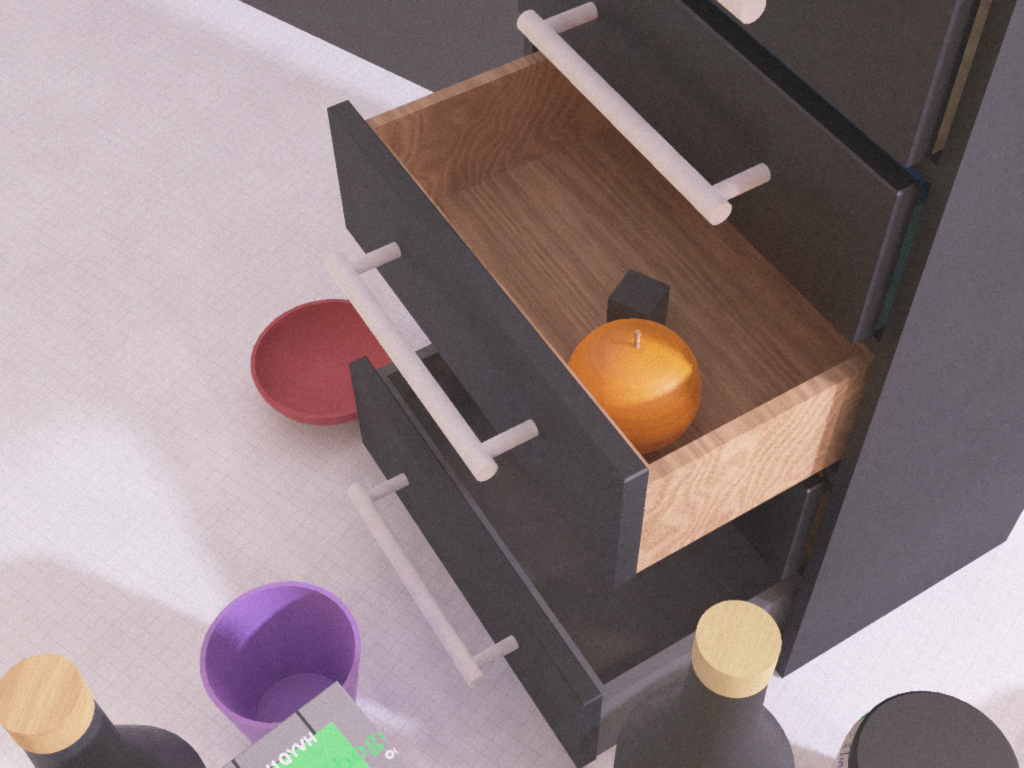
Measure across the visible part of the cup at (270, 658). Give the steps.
Real size ≈ 8.5 cm
Endpoints: (204, 685), (356, 624)
Size in pixels = √((356 - 204)² + (685 - 624)²) = 164 px
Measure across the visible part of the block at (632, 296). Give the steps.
Real size ≈ 2.9 cm
Endpoints: (610, 295), (668, 299)
Size in pixels = √((668 - 610)² + (299 - 295)²) = 58 px
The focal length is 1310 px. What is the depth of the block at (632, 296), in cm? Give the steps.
Distance = focal length · real size / size in pixels = 1310 · 2.9 / 58 = 65.5 cm
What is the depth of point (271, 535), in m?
0.842
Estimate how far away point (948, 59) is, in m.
0.428
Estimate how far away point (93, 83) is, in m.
1.120
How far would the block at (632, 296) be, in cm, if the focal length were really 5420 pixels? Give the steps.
Distance = focal length · real size / size in pixels = 5420 · 2.9 / 58 = 271.0 cm
